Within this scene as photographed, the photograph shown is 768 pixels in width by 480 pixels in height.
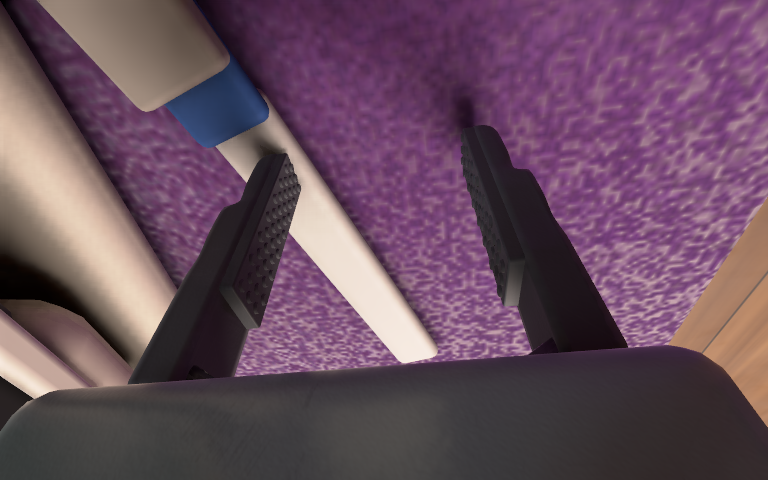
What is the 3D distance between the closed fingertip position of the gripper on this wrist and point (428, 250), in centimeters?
5.6

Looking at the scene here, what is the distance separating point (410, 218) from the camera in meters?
0.154

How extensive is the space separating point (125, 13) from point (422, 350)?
0.186 m

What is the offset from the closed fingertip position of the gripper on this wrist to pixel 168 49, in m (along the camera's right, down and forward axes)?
(-0.052, -0.016, -0.039)

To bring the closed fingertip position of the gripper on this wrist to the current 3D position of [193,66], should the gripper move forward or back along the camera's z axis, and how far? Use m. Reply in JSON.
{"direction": "back", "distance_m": 0.036}

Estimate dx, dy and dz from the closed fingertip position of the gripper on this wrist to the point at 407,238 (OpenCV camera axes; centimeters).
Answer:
(1.3, 3.2, 3.1)

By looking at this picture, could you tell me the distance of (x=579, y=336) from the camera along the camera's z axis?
0.058 m

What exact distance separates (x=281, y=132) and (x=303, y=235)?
4.4 centimetres

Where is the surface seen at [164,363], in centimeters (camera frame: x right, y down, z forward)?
(-4.0, 2.2, 6.6)

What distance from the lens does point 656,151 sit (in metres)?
0.130

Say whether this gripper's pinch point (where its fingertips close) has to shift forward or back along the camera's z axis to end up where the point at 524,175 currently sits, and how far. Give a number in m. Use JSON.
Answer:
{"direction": "back", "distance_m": 0.039}

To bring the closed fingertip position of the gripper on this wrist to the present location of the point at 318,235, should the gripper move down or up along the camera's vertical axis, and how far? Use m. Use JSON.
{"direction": "down", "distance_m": 0.030}

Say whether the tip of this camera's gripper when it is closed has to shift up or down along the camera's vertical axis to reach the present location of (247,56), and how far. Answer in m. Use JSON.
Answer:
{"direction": "up", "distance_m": 0.025}

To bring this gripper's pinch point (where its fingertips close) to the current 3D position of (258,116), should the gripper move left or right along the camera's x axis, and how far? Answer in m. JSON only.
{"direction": "left", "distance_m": 0.036}

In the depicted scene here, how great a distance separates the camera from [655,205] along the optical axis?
0.146 metres

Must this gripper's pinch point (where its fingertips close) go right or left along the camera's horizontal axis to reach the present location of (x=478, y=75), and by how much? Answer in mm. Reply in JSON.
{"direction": "right", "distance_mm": 32}

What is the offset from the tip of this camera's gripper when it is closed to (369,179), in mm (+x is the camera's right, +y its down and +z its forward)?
(-3, 9, 11)

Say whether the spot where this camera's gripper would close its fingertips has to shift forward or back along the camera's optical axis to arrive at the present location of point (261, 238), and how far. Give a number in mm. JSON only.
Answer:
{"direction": "back", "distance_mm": 37}

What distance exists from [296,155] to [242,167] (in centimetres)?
2.0

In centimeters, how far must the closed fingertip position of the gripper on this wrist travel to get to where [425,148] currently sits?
1.8
